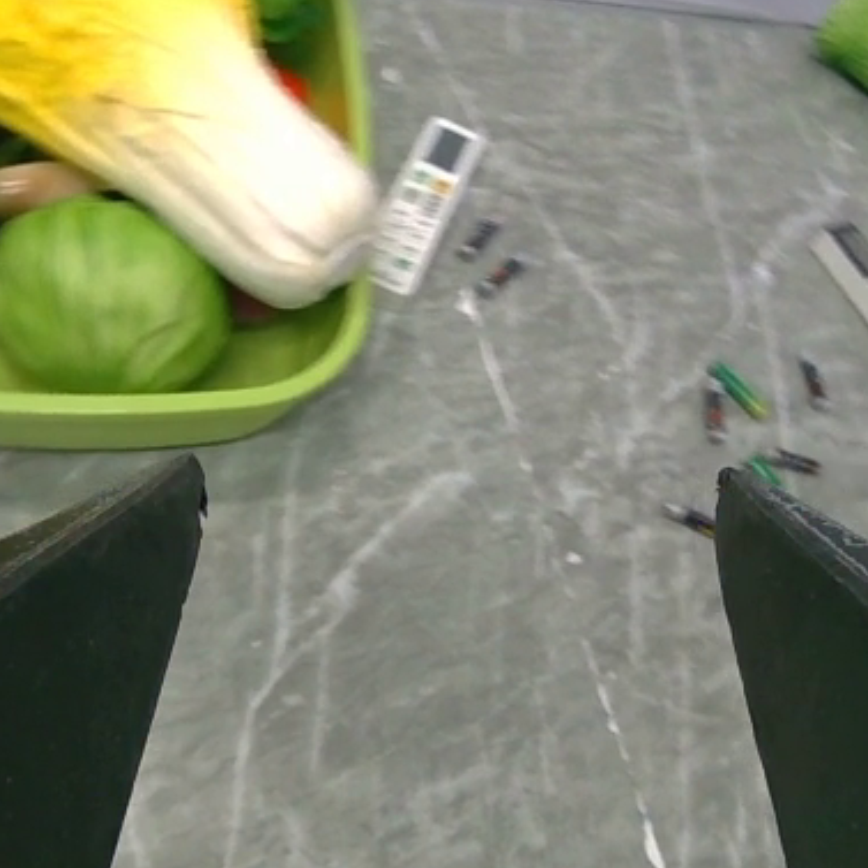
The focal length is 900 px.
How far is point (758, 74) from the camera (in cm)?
78.1
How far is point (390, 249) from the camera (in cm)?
51.5
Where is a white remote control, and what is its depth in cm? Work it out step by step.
Location: (431, 183)
Opposite edges: (390, 191), (450, 220)
Size in pixels = √((450 − 390)² + (220 − 191)²) = 67 px
Physical size ≈ 4.0 cm
Depth = focal length × physical size / size in pixels = 900 × 4.0 / 67 = 53.7 cm
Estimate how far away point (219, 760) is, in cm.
36.7
